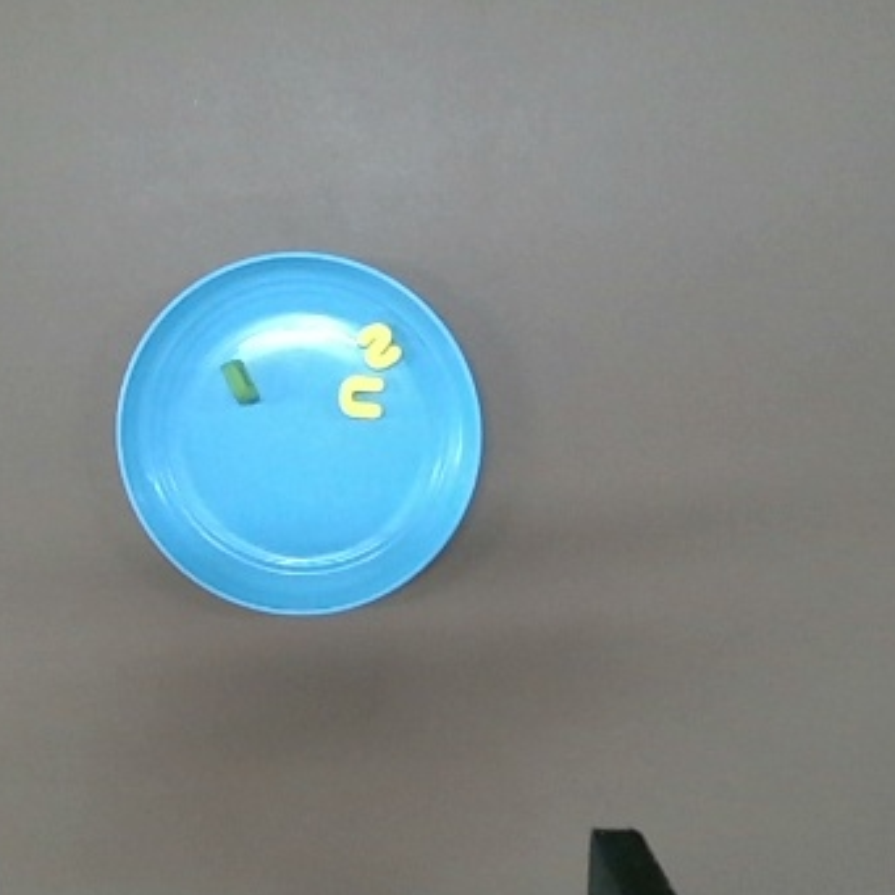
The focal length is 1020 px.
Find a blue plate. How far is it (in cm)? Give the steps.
Position in the image: (297, 526)
Endpoints: (116, 434), (481, 434)
Apparent size = 481 - 116 = 365 px
Real size ~ 19.7 cm
Distance = focal length * real size / apparent size = 1020 * 19.7 / 365 = 55.1 cm
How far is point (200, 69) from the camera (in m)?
0.54
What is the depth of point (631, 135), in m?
0.54
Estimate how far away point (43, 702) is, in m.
0.60
